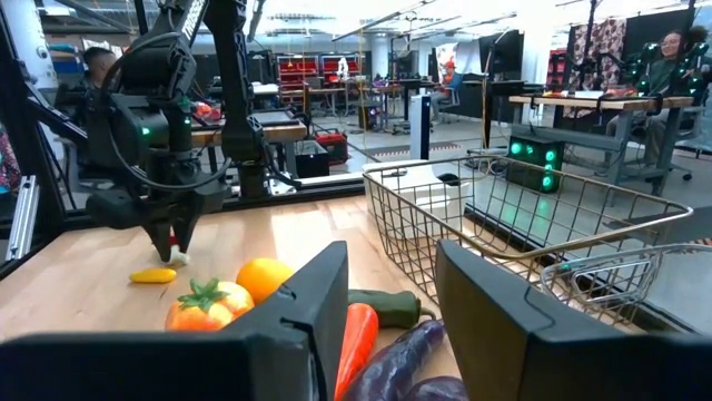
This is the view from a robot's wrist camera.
nearer the camera, the spot at (245,250) or the spot at (417,179): the spot at (245,250)
more distant of the spot at (189,41) / the spot at (631,70): the spot at (631,70)
extra depth of the spot at (581,119) over the spot at (481,362): 313.2 cm
the spot at (36,289) camera depth: 52.2 cm
